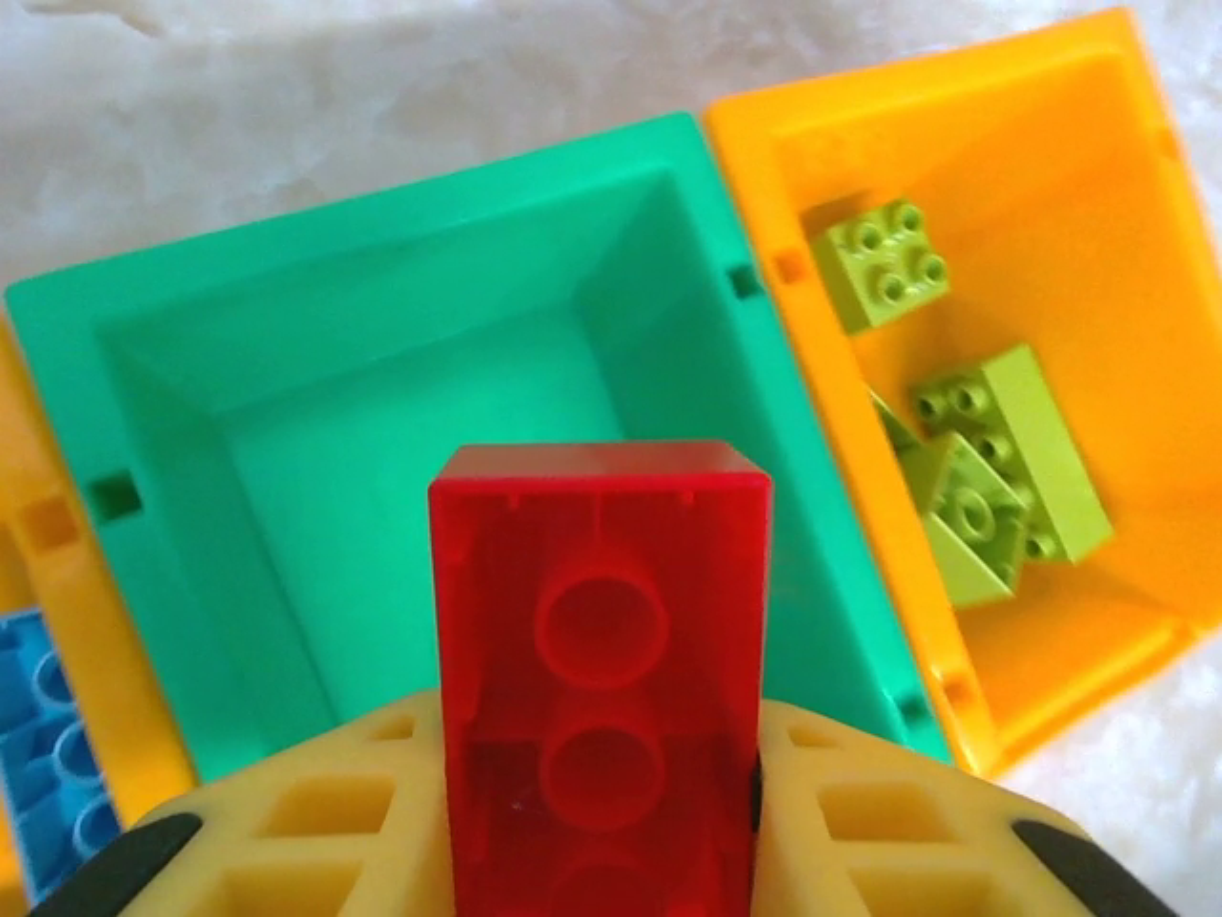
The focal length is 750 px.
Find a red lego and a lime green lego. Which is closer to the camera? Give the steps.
Red lego: pixel (600, 572), depth ≈ 6.9 cm
Lime green lego: pixel (881, 266), depth ≈ 21.9 cm
Compare the depths: 6.9 < 21.9
Closer to the camera: red lego
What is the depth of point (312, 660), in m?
0.186
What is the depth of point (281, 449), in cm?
18.9
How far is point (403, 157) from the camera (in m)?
0.205
